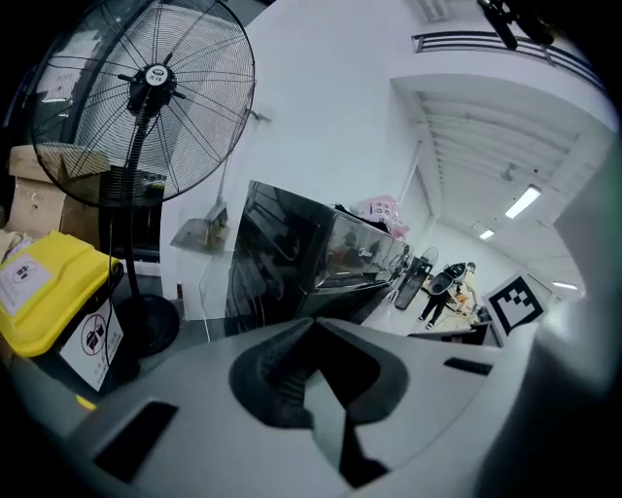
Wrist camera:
**how far is the spot at [412, 275] from the spot at [252, 189] in real life
(in feet) No need to be exact. Tell me briefly.**
Around 9 feet, point to point.

**What's the distance from my viewpoint to the spot at [425, 151], in feet? No need to be exact. Answer in a sentence.**
It's about 6 feet away.

**Need depth of the spot at [412, 275] from the camera. (in feet) No need to be exact. Tell me briefly.**
8 feet.

**What's the range from the camera to the spot at [414, 278], in feet? No need to be exact. Answer in a sentence.**
Its depth is about 8 feet.

**distance the spot at [252, 138] and the spot at [365, 193]
(in feet) No need to be exact. Tell me briefly.**
Around 4 feet.

